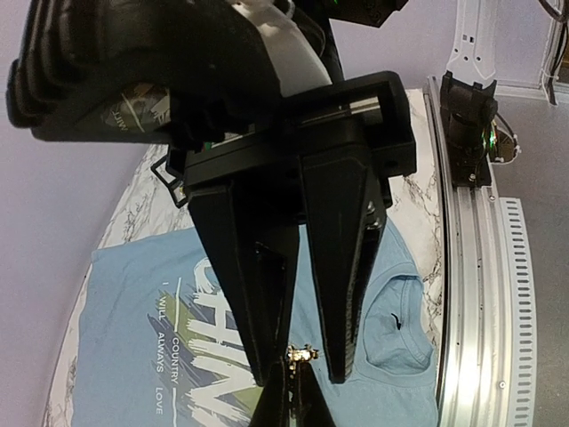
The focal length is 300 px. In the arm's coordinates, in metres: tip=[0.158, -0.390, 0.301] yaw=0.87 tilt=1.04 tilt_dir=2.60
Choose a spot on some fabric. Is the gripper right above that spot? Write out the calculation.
Fabric: at (163, 360)
Spot straight below the gripper: (357, 388)
Error right in the image ~ -0.297 m
Error up in the image ~ 0.039 m
Image right, in the arm's axes = (cos(yaw), sin(yaw)) = (cos(0.87), sin(0.87)) = (0.645, 0.764)
Image up, in the arm's axes = (-sin(yaw), cos(yaw)) = (-0.764, 0.645)
Move = error right * image right + error up * image up = -0.297 * (0.645, 0.764) + 0.039 * (-0.764, 0.645) = (-0.221, -0.202) m
Target = tip + move = (0.158, -0.390) + (-0.221, -0.202) = (-0.063, -0.592) m
Length of the move = sqrt((-0.221)**2 + (-0.202)**2) = 0.299 m
Lined up (within 0.02 m)? 0.299 >= 0.02, so no
